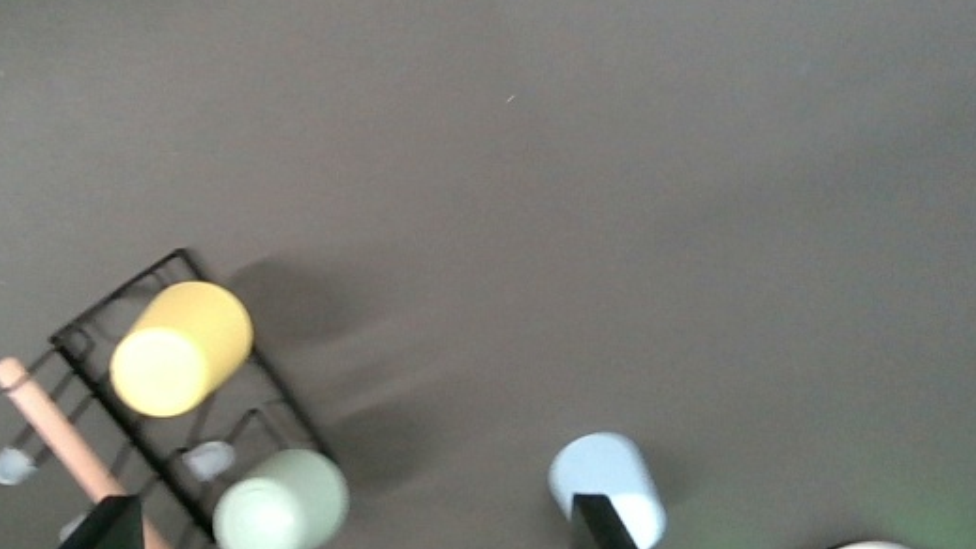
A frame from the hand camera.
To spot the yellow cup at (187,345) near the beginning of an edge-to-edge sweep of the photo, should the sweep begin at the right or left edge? left
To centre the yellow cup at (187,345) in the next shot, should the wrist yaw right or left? left
